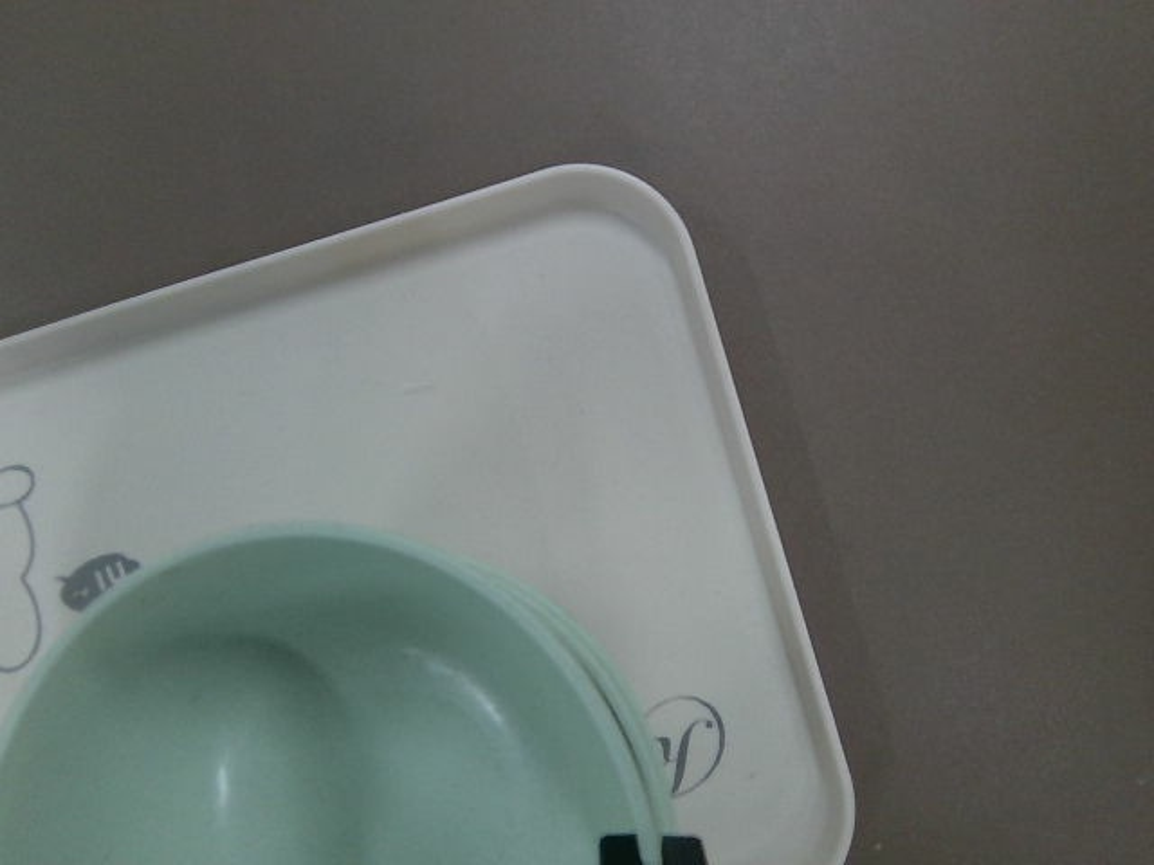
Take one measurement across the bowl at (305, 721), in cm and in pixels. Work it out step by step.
True size ≈ 14.4 cm
Edge pixels: (27, 700), (622, 700)
Apparent size = 622 - 27 = 595 px
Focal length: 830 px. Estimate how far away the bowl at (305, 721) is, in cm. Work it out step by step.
Distance from the camera = focal length · true size / apparent size = 830 · 14.4 / 595 = 20.1 cm
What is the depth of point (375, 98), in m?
0.262
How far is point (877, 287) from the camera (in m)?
0.245
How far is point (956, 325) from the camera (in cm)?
24.3
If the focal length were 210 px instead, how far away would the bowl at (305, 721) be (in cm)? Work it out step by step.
Distance from the camera = focal length · true size / apparent size = 210 · 14.4 / 595 = 5.1 cm
